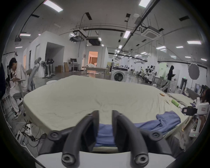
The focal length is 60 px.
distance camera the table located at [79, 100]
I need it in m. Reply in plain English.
The camera is separated from the table located at [79, 100] by 0.466 meters.
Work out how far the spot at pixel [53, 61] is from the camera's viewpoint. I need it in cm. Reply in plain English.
The range from the camera to the spot at pixel [53, 61] is 296.0 centimeters.
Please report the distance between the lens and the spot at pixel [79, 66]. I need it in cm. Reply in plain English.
The z-distance from the camera to the spot at pixel [79, 66] is 635.1 centimeters.
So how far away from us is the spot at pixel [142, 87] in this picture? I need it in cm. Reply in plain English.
The z-distance from the camera to the spot at pixel [142, 87] is 106.1 centimeters.
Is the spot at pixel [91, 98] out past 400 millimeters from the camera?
Yes.
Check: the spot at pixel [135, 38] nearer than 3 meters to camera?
No.
